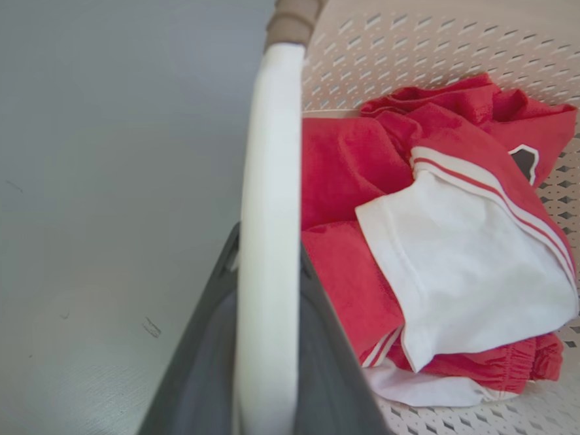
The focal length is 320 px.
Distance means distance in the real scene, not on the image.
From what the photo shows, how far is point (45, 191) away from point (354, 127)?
0.998 feet

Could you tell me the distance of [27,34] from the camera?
287 millimetres

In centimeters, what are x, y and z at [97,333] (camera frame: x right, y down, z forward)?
(-19.7, 12.0, 30.4)

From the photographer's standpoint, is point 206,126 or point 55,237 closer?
point 55,237

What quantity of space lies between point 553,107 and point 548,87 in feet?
0.043

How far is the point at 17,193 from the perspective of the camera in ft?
0.920

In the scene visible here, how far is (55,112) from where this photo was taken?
296 mm

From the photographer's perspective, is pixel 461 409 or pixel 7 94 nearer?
pixel 461 409

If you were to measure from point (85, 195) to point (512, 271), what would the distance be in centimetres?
35.5

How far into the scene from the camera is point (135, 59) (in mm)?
330

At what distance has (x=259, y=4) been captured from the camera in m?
0.391

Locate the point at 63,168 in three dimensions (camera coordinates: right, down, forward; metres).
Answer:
(-0.232, -0.050, 0.298)

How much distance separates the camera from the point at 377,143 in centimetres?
16.9

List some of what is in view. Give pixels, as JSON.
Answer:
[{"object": "white handle", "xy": [269, 118]}]

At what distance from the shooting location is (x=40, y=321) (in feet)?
0.930

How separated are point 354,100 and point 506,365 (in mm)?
178

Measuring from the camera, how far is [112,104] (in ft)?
1.046
